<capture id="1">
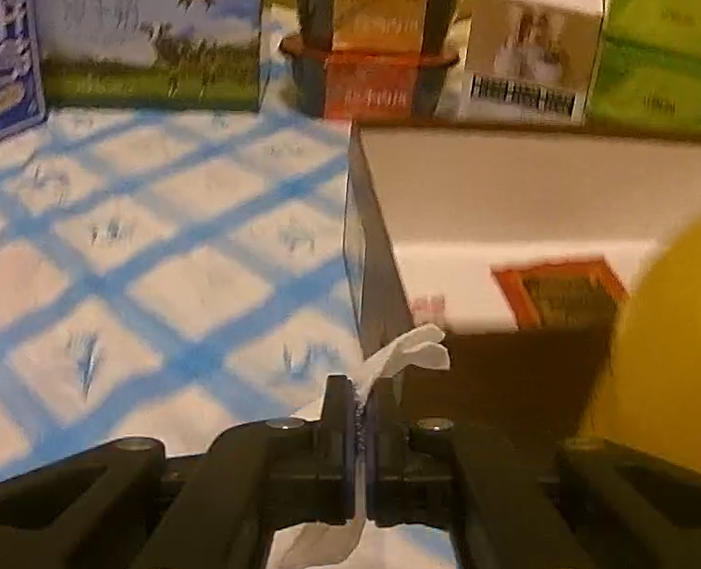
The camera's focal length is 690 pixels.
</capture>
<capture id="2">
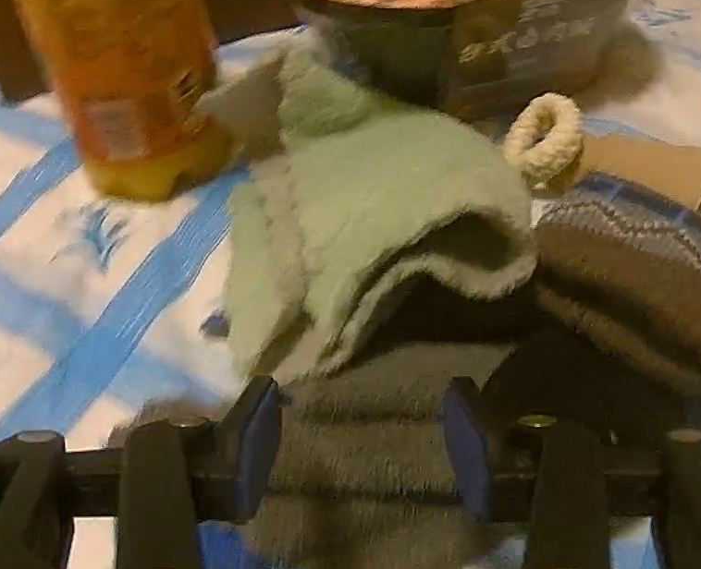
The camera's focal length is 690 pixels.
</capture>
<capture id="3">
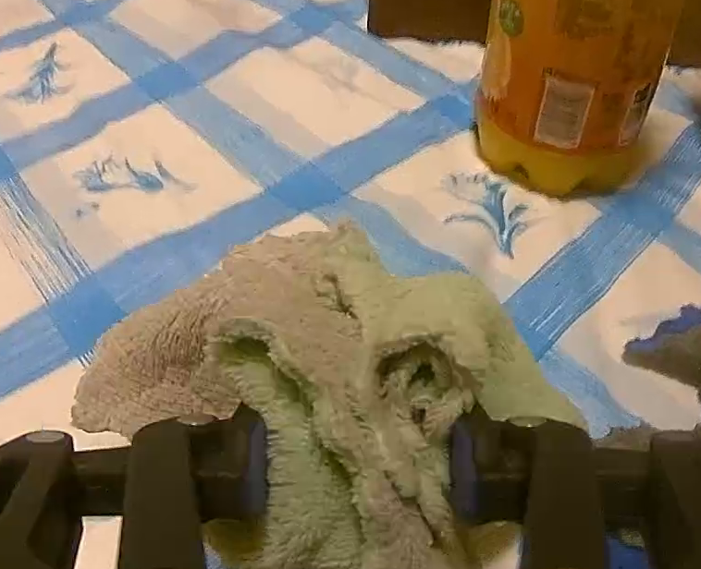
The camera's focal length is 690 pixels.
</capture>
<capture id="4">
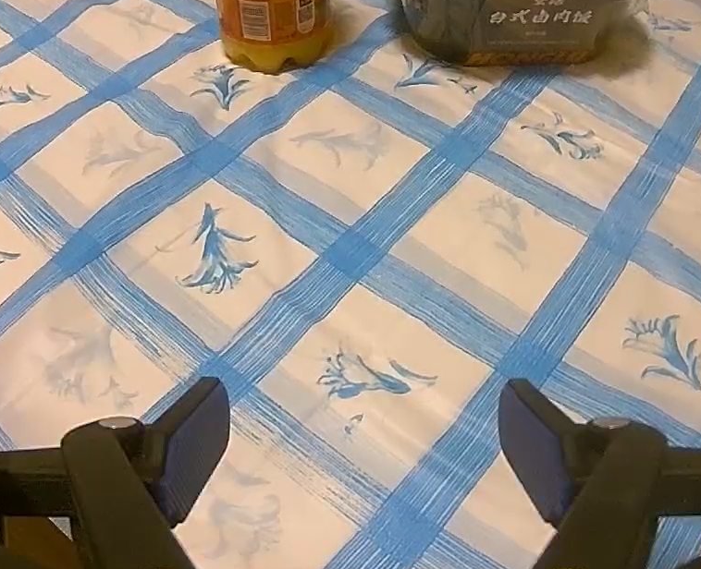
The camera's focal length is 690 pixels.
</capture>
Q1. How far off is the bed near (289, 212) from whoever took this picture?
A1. 40.7 centimeters.

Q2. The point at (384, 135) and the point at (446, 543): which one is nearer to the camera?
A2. The point at (446, 543).

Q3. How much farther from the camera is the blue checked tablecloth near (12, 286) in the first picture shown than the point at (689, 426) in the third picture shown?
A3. 26.5 centimeters.

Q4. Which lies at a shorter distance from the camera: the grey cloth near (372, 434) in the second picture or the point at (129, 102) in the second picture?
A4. The grey cloth near (372, 434) in the second picture.

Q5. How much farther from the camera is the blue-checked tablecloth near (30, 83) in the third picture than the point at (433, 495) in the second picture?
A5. 14.2 centimeters.

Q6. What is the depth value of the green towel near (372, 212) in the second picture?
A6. 22.5 centimeters.

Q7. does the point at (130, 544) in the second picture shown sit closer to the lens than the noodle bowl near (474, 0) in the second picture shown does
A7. Yes.

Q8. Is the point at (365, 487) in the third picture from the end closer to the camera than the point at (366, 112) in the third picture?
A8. Yes.

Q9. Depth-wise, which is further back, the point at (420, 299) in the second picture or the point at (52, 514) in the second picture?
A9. The point at (420, 299) in the second picture.

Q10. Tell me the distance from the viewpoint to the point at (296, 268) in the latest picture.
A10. 38.4 centimeters.

